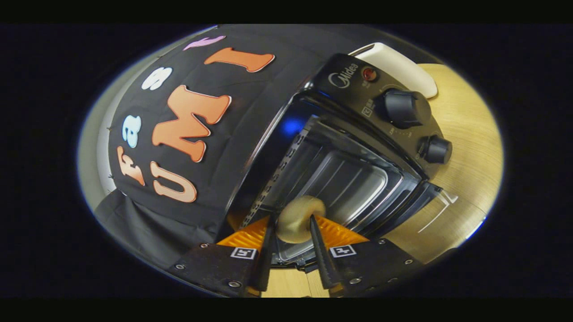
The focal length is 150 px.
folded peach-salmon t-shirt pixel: Not in frame
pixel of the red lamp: (369, 74)
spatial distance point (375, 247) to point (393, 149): 3 inches
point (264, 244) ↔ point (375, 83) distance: 5 inches
